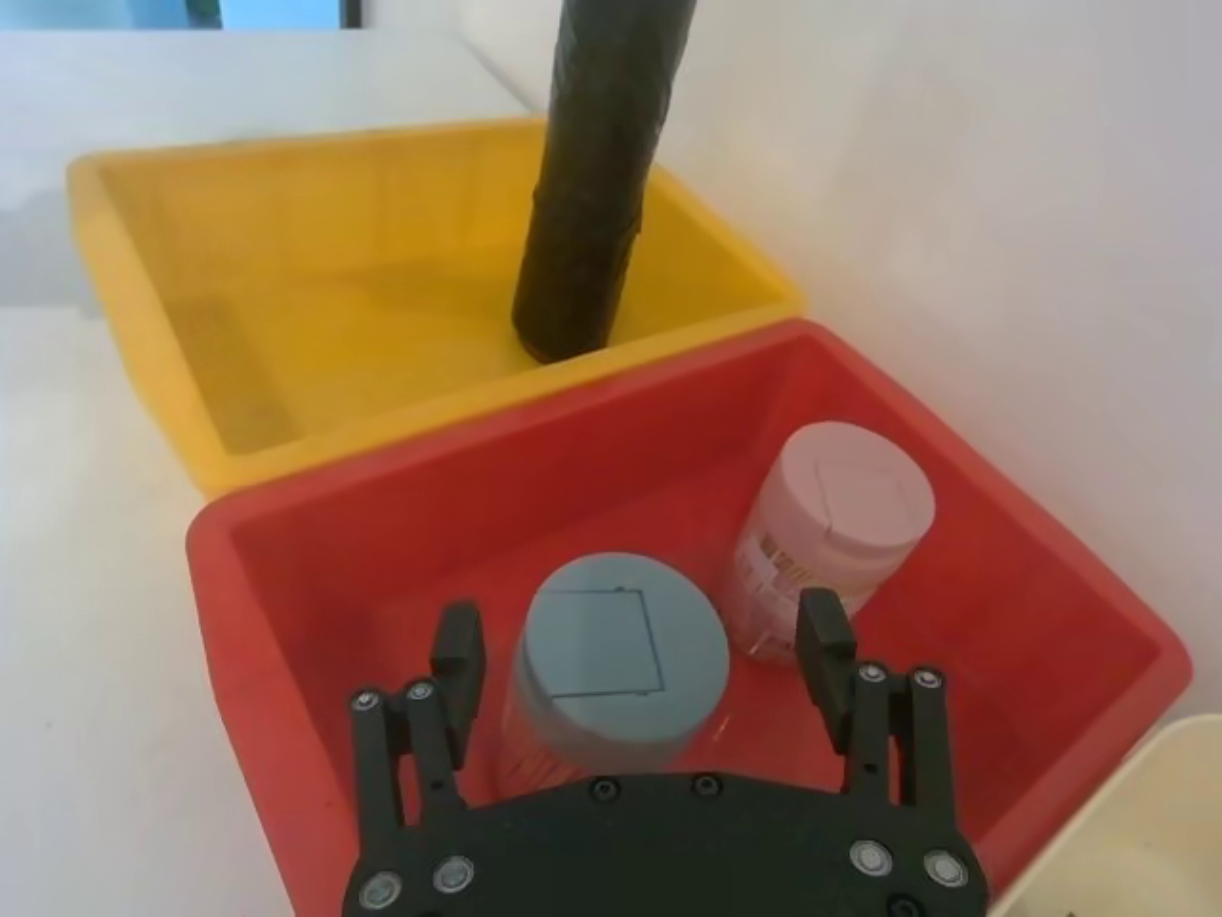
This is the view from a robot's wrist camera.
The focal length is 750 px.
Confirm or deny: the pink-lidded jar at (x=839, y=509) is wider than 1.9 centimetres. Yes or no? yes
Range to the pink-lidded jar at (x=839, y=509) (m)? 0.218 metres
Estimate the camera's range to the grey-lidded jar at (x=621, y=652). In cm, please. 17.2 centimetres
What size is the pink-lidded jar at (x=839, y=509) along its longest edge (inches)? 3.4 inches
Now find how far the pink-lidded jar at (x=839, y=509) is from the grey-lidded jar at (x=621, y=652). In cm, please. 8.4 centimetres
